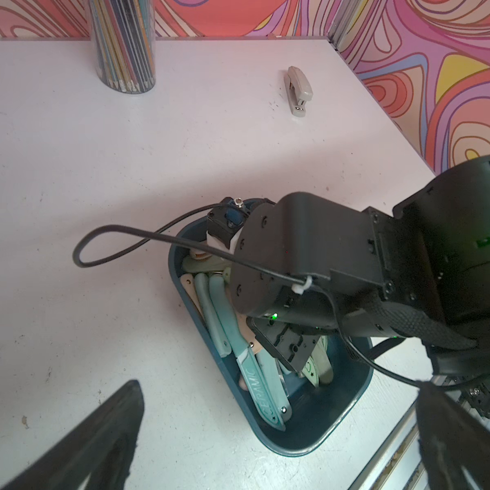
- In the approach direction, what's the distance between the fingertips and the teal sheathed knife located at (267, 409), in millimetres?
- The forward offset of the teal sheathed knife located at (267, 409) from the gripper's fingertips along the gripper's axis is 124 millimetres.
